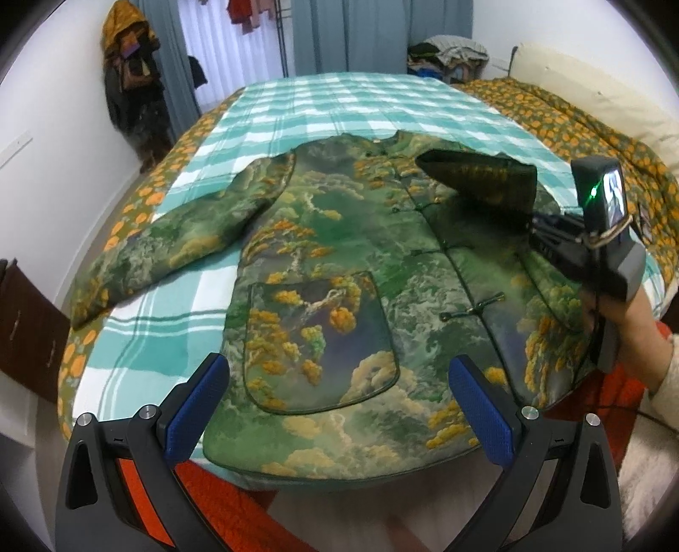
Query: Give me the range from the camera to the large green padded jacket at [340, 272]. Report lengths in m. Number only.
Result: 0.288
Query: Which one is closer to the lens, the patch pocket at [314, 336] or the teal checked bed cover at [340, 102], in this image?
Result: patch pocket
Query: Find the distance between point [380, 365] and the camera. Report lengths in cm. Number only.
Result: 20.6
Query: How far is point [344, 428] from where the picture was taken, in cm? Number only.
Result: 17.2
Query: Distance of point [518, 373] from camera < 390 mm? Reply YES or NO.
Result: YES.
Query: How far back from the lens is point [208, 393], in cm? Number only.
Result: 8.6
